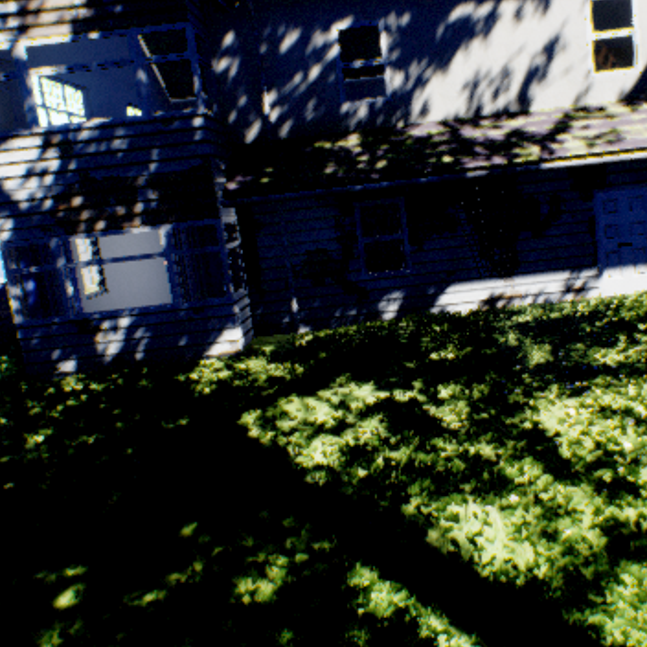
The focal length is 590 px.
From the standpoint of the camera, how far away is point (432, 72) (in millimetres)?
11172

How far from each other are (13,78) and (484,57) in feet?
28.7

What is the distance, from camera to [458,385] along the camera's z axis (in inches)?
332

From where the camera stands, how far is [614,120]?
1040 cm

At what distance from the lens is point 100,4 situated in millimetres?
10663

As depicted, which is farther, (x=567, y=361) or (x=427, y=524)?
(x=567, y=361)

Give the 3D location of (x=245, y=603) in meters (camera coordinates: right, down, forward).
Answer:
(-0.58, 2.24, 5.10)

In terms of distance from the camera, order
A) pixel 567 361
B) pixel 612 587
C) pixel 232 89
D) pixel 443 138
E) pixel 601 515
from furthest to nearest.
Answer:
pixel 232 89, pixel 443 138, pixel 567 361, pixel 601 515, pixel 612 587

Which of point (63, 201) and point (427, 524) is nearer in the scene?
point (427, 524)

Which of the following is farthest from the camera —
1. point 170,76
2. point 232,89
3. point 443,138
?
point 170,76

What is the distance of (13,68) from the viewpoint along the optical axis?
1227 cm

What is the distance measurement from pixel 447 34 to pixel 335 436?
8235 millimetres

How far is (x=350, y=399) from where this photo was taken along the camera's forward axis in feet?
28.1

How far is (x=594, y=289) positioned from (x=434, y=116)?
4.89 m

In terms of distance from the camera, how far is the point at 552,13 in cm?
1062

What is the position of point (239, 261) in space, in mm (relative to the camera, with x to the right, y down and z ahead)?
(-1636, -1312, 12426)

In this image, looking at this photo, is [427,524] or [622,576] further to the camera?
[427,524]

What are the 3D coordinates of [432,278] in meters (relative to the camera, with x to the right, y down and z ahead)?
(2.34, -0.96, 12.05)

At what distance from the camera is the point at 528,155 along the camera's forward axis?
10194 millimetres

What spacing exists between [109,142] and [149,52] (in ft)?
35.8

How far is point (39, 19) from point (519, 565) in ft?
38.1

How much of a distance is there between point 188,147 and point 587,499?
889 centimetres

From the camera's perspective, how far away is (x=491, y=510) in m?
5.61
